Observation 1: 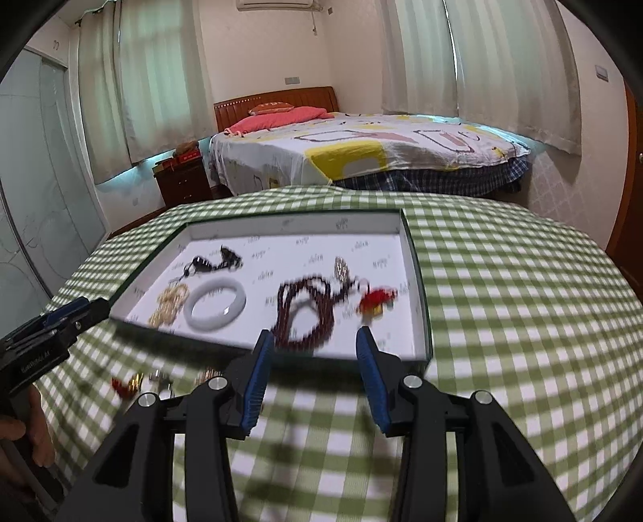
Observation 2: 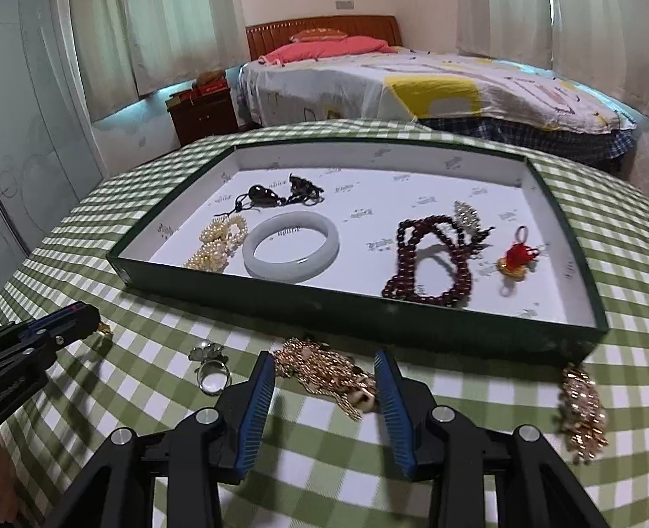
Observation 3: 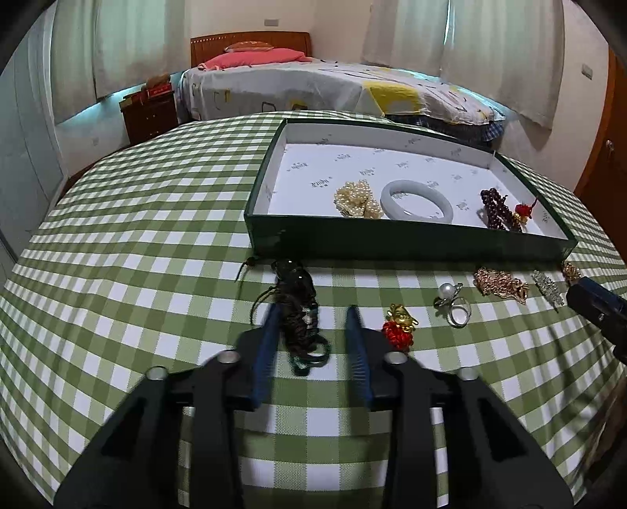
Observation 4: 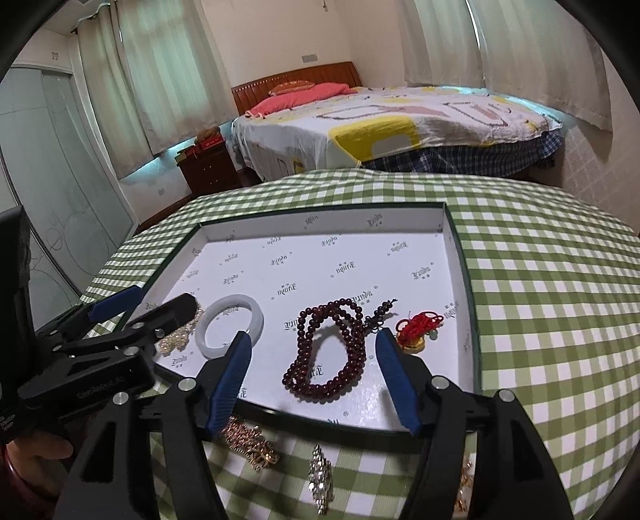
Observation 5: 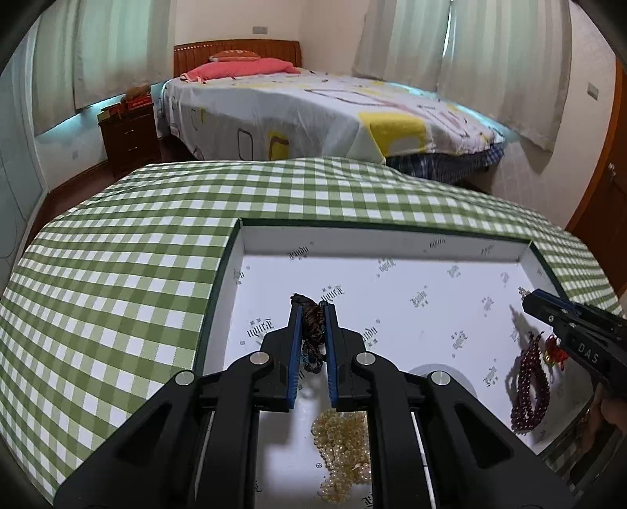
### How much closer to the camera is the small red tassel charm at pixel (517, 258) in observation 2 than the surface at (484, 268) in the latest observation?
0.050 m

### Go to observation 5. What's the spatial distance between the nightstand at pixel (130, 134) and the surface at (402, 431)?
~2.051 m

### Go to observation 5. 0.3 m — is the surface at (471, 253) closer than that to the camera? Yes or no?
yes

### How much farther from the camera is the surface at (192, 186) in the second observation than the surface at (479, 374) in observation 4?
0.180 m

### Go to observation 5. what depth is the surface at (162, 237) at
~0.210 m

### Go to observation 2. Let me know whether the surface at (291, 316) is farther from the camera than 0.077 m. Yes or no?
yes

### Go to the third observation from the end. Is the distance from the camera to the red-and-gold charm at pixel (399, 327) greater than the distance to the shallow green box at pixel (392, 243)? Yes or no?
no

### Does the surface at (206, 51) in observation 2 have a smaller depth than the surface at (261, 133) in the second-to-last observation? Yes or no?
no

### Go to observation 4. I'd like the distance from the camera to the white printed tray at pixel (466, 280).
~0.147 m

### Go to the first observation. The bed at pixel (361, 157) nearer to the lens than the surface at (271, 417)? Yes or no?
no

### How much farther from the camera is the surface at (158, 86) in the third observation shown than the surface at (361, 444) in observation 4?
1.153 m

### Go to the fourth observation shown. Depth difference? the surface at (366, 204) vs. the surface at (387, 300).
~0.052 m

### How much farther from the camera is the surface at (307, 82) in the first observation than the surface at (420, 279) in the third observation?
1.994 m

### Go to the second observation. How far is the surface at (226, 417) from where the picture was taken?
~0.076 m

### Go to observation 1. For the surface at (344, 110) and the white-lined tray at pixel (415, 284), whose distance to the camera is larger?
the surface at (344, 110)

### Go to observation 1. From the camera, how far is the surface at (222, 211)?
~0.453 m

